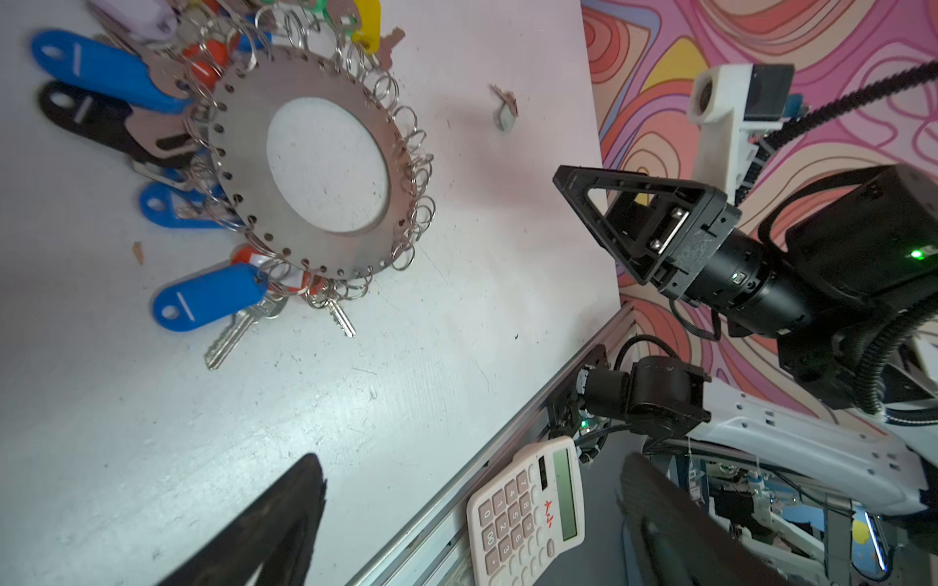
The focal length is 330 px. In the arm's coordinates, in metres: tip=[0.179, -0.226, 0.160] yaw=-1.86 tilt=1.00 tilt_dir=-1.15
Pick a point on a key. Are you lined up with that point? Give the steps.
Key: at (271, 306)
Where the gripper would land if lowered straight down: (275, 401)
Gap right in the picture ≈ -0.006 m
Gap up in the picture ≈ 0.051 m
Picture right, in the arm's axes = (cos(yaw), sin(yaw)) = (cos(-1.86), sin(-1.86)) = (-0.285, -0.958)
Picture up, in the arm's axes = (-sin(yaw), cos(yaw)) = (0.958, -0.285)
Move = gap right · picture right + gap up · picture up = -0.006 · (-0.285, -0.958) + 0.051 · (0.958, -0.285) = (0.051, -0.009) m
Goal = tip + move = (0.179, -0.226) + (0.051, -0.009) = (0.230, -0.235) m
Distance to move = √(0.051² + (-0.009)²) = 0.052 m
Lined up (within 0.02 m)? 0.052 ≥ 0.02, so no
